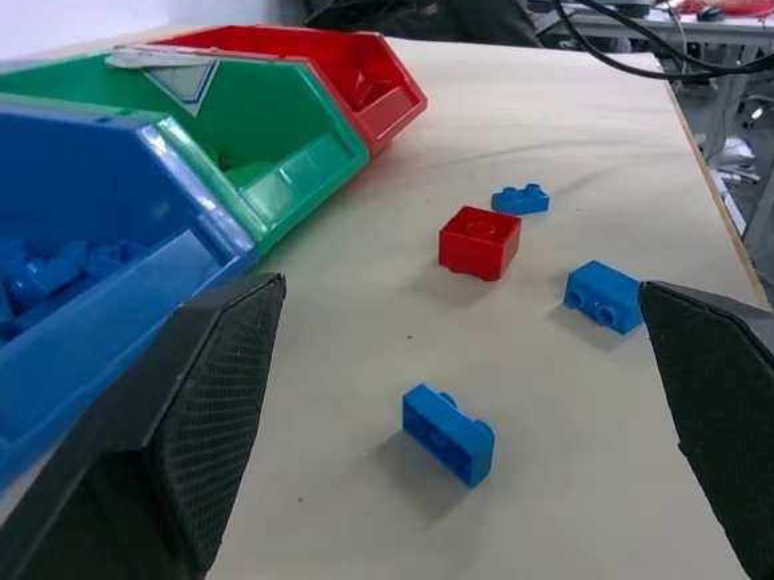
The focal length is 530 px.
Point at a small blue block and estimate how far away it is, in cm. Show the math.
Location: (513, 200)
Edges: (491, 203), (548, 196)
Apparent span = √((548 − 491)² + (203 − 196)²) = 57 px
True span ≈ 3.4 cm
Distance = focal length × true span / apparent span = 530 × 3.4 / 57 = 31.6 cm
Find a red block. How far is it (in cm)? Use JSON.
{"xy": [477, 243], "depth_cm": 24.8}
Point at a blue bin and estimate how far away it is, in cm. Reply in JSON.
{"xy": [63, 359], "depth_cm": 14.7}
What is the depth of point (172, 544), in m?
0.062
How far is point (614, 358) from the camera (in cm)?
20.9
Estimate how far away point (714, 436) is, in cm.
7.6
